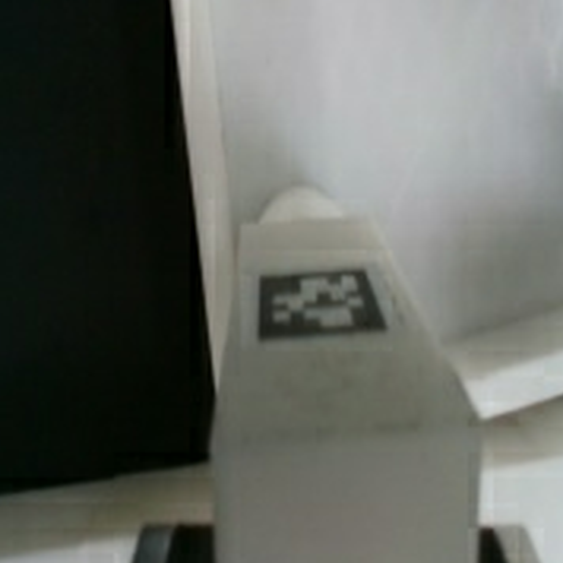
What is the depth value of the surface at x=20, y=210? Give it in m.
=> 0.153 m or so.
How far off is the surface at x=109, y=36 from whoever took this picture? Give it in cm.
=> That's 15.0 cm.
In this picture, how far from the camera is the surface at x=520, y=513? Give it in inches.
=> Its depth is about 5.2 in.
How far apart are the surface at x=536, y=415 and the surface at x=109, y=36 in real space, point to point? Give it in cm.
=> My estimate is 13.6 cm.
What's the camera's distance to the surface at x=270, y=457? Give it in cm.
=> Maybe 5.7 cm.
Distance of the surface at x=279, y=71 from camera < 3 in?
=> No.
